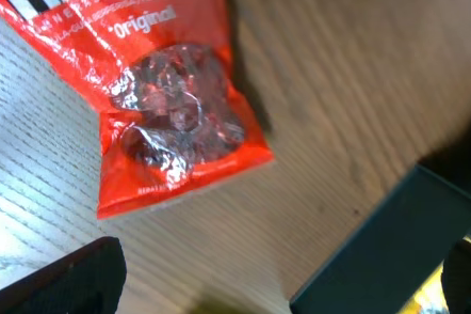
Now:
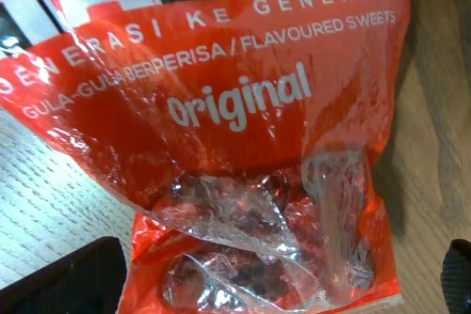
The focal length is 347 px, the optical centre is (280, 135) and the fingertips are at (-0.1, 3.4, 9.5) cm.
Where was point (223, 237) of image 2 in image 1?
[150, 94]
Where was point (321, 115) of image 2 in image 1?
[183, 26]
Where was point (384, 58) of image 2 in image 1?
[210, 3]
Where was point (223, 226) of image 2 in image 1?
[149, 85]
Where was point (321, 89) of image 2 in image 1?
[181, 14]
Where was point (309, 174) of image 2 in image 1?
[184, 55]
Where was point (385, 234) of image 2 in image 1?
[251, 118]
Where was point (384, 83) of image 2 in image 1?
[214, 15]
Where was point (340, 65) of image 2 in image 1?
[188, 5]
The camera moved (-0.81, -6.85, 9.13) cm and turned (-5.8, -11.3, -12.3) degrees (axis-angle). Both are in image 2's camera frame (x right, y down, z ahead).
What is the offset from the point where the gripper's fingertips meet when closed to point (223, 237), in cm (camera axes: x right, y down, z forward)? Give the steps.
Same point in image 1: (150, 94)
Lens distortion: small
With the camera's turn undone = (150, 94) rotated by (5.8, 11.3, 12.3) degrees = (236, 42)
Shift in y = 42 - 237 = -195 px
Pixels from centre = 42 - 135 = -93 px
Depth = (focal length * move down - pixels from centre * move ahead) / shift = (347 * (-6.85) - (-93) * 9.13) / (-195) = (-2376.95 - (-849.09)) / (-195) = -1527.86 / (-195) = 7.8 cm
Right of the camera = (x - centre x) * depth / focal length = (223 - 280) * 7.8 / 347 = -1.3 cm
Down from the camera = (y - centre y) * depth / focal length = (237 - 135) * 7.8 / 347 = 2.3 cm
Offset = (right, down, depth) - fingertips = (-1.3, 2.3, 7.8) - (-0.1, 3.4, 9.5) = (-1.2, -1.1, -1.7) cm
Between the fingers? maybe
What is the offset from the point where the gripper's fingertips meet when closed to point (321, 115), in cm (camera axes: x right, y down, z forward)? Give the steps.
Same point in image 1: (183, 26)
Lens distortion: small
With the camera's turn undone = (183, 26) rotated by (5.8, 11.3, 12.3) degrees = (280, -21)
Shift in y = -21 - 115 = -136 px
Pixels from centre = -21 - 135 = -156 px
Depth = (focal length * move down - pixels from centre * move ahead) / shift = (347 * (-6.85) - (-156) * 9.13) / (-136) = (-2376.95 - (-1424.28)) / (-136) = -952.67 / (-136) = 7.0 cm
Right of the camera = (x - centre x) * depth / focal length = (321 - 280) * 7.0 / 347 = 0.8 cm
Down from the camera = (y - centre y) * depth / focal length = (115 - 135) * 7.0 / 347 = -0.4 cm
Offset = (right, down, depth) - fingertips = (0.8, -0.4, 7.0) - (-0.1, 3.4, 9.5) = (0.9, -3.8, -2.5) cm
Between the fingers? no
